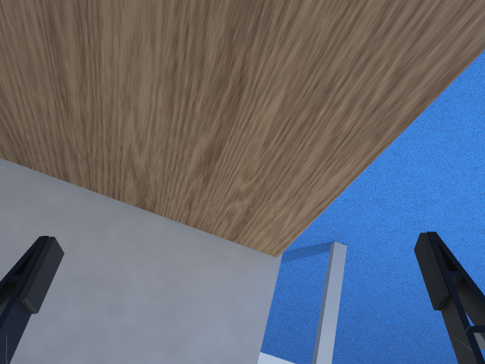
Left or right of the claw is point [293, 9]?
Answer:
To center on point [293, 9], the arm must translate right.
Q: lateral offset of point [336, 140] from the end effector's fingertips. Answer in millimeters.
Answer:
The left-right offset of point [336, 140] with respect to the end effector is 89 millimeters right.
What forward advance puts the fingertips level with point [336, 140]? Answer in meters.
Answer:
Along the tool axis, point [336, 140] sits beyond the tool tip by 0.283 meters.
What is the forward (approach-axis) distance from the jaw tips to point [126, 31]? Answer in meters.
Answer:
The approach depth from the fingertips to point [126, 31] is about 0.311 meters.
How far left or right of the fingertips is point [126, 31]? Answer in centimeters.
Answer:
Relative to the jaws, the side-to-side position of point [126, 31] is 12.7 centimeters left.
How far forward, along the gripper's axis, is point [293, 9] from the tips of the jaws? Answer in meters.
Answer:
Moving straight along its axis, the tool tip reaches the level of point [293, 9] after 0.264 meters.
